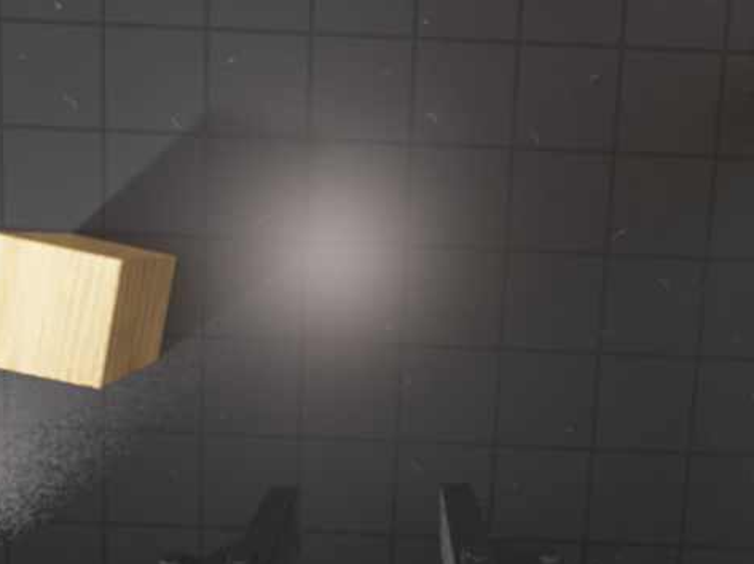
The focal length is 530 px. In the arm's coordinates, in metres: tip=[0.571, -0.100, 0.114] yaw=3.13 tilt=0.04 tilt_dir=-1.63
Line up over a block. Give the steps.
Block: pixel (70, 306)
Where the gripper would land: (382, 396)
Offset right in the image: about -0.122 m
Offset up in the image: about 0.054 m
Image right, in the arm's axes = (cos(yaw), sin(yaw)) = (cos(3.13), sin(3.13)) = (-1.000, 0.012)
Image up, in the arm's axes = (-sin(yaw), cos(yaw)) = (-0.012, -1.000)
Move = offset right * image right + offset up * image up = -0.122 * (-1.000, 0.012) + 0.054 * (-0.012, -1.000) = (0.121, -0.055) m
Target = tip + move = (0.571, -0.100) + (0.121, -0.055) = (0.692, -0.155) m
Length of the move = sqrt(0.121^2 + (-0.055)^2) = 0.133 m
Lined up before moving (within 0.02 m)? 0.133 >= 0.02, so no
